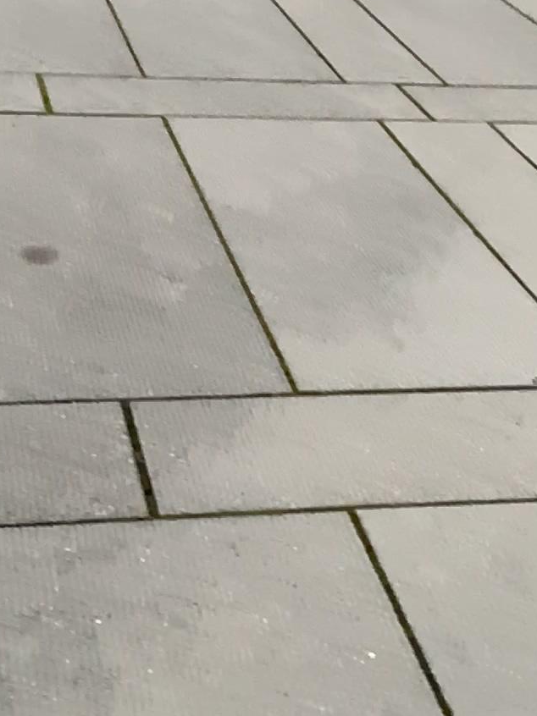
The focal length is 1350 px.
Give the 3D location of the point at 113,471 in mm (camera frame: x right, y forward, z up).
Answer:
(-292, 2574, -214)

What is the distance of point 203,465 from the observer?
2633 millimetres

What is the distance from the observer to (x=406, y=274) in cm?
345

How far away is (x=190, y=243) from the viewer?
3.46 meters

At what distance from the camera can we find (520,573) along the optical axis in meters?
2.45

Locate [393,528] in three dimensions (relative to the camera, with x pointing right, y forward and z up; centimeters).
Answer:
(23, 253, -31)

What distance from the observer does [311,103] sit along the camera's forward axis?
448 cm

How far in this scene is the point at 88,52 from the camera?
464 cm

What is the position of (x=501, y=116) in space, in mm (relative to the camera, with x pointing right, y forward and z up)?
(803, 4598, 830)

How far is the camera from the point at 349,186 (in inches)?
154

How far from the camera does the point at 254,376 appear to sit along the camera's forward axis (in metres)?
2.94

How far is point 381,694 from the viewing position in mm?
2147
